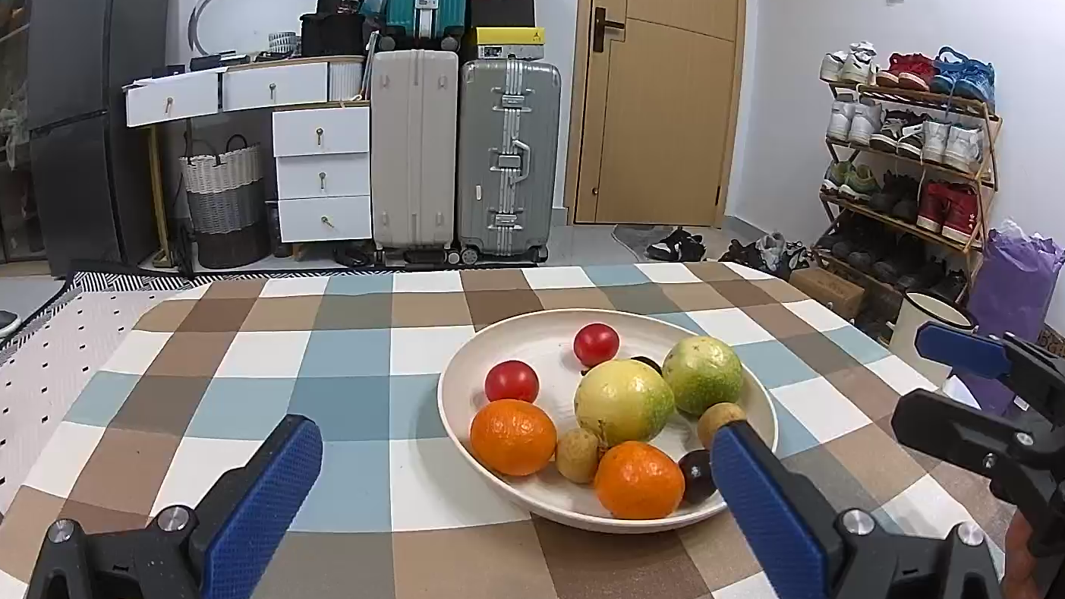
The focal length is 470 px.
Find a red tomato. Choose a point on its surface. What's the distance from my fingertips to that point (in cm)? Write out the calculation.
Where the fingertips would meet: pixel (513, 404), depth ~ 13.1 cm
Red tomato: pixel (512, 378), depth ~ 26.2 cm
Forward = object depth - fingertip depth = 26.2 - 13.1 = 13.1 cm
Right of the fingertips ~ -0.1 cm
Down from the fingertips ~ 1.9 cm
Distance = sqrt(forward**2 + right**2 + down**2) = sqrt(13.1**2 + (-0.1)**2 + 1.9**2) = 13.2 cm
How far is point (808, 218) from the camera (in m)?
1.818
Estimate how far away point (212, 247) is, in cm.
149.7
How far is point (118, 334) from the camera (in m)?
1.049
